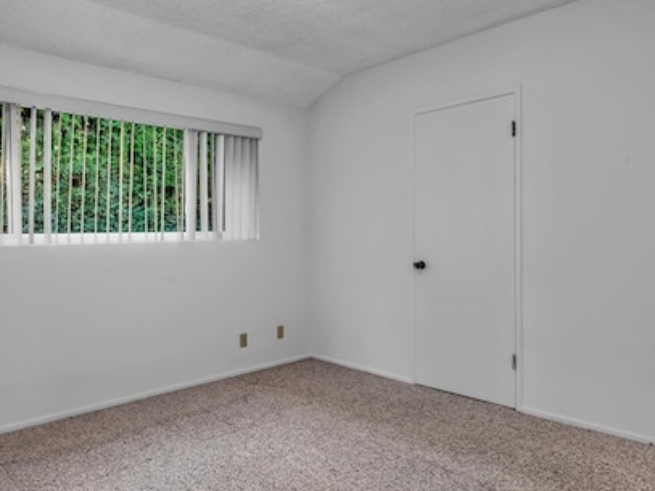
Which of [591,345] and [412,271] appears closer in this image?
[591,345]

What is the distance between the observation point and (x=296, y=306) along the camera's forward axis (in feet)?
15.5

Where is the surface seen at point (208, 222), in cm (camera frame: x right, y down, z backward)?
(-94, -18, -413)

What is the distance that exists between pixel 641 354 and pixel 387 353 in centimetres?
179

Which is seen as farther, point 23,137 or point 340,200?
point 340,200

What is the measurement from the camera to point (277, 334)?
454 cm

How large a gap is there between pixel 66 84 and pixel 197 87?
956 millimetres

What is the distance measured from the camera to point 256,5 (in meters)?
3.07

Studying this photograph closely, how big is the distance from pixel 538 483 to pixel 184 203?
2.91m

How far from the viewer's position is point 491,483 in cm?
246

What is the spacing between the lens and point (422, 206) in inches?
153

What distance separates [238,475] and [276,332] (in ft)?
6.67

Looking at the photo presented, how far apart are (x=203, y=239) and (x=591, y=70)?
9.34ft

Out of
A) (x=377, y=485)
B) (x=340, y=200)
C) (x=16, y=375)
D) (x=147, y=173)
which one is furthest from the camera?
(x=340, y=200)

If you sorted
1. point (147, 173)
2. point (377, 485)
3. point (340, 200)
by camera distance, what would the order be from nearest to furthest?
point (377, 485) < point (147, 173) < point (340, 200)

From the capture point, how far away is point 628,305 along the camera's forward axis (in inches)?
116

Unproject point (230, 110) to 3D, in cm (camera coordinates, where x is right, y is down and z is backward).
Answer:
(-77, -108, -417)

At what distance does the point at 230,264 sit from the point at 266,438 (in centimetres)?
160

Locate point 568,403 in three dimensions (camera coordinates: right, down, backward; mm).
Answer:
(1422, 929, -3206)

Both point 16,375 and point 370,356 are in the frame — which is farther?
point 370,356

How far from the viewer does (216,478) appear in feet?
8.18

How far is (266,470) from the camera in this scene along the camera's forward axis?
259 cm

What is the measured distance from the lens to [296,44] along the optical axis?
372 cm
